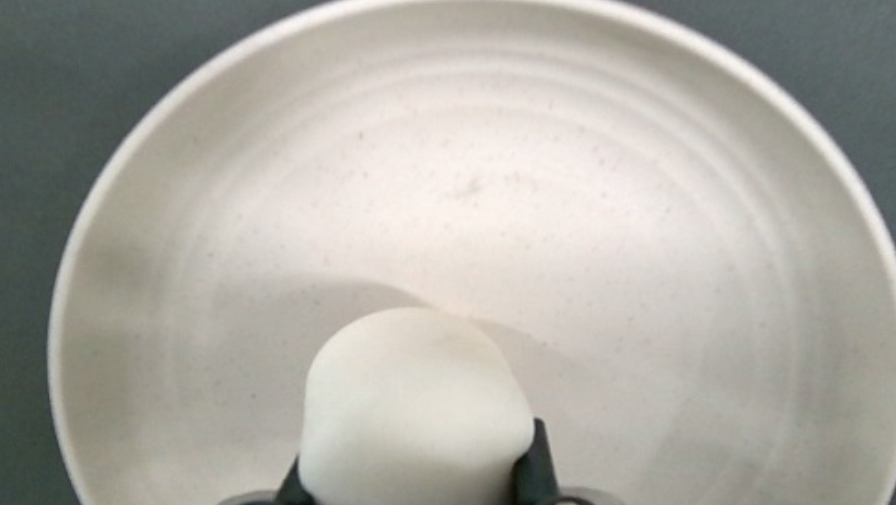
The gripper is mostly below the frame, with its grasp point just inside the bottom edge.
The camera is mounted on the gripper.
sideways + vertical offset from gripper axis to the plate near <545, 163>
Right 2.7 cm; up 7.5 cm

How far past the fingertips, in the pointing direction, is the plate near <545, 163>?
Around 1.1 cm

